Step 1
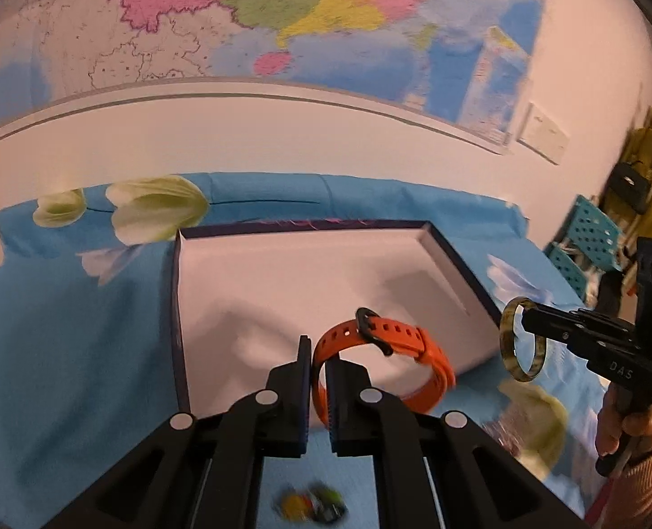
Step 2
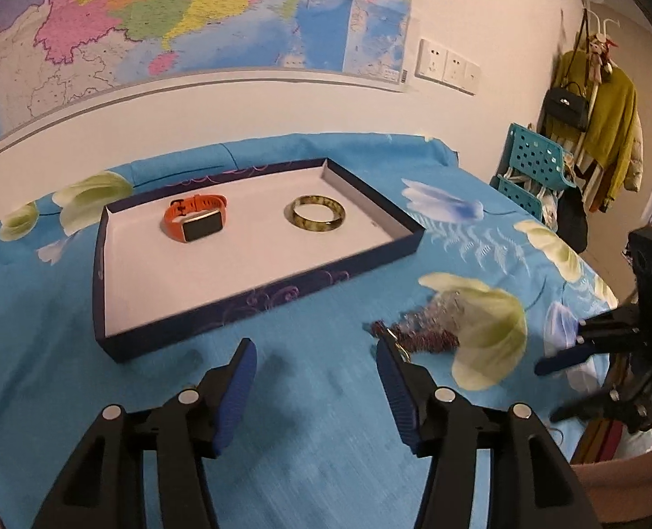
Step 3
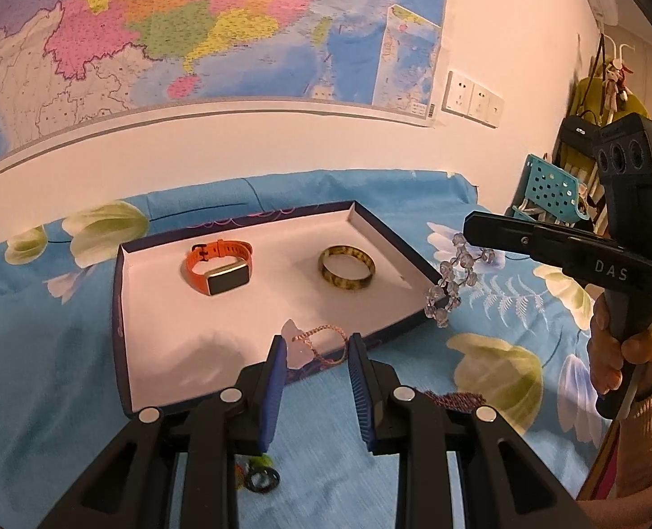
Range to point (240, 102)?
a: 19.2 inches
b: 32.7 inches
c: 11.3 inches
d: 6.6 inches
c
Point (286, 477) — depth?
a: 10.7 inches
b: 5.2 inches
b
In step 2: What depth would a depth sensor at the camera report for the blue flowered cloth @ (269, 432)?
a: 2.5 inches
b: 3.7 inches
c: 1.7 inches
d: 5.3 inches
d
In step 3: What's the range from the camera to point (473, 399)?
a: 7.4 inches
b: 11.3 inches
a
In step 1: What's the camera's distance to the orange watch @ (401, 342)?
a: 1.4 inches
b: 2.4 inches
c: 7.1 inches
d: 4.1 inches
d
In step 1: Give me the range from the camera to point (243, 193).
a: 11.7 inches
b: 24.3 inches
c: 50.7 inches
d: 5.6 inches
a
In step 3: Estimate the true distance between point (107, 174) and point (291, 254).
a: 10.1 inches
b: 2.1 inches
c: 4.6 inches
a
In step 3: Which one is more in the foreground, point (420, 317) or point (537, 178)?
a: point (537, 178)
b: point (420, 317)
b
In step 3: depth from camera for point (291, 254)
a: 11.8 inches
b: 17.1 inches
a
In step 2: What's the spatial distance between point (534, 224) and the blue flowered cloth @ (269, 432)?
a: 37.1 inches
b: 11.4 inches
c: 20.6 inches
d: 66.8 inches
c
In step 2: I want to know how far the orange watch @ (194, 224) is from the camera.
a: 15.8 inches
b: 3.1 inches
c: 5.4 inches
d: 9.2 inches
d
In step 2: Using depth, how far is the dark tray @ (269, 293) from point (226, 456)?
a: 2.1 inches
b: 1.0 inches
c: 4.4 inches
c
